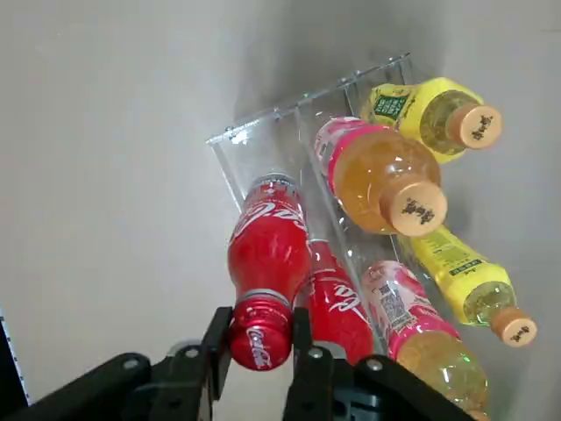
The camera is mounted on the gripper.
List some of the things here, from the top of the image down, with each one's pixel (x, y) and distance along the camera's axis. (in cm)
yellow label bottle: [441, 113], 25.2 cm
yellow label bottle: [479, 291], 31.8 cm
pink label bottle: [430, 347], 28.1 cm

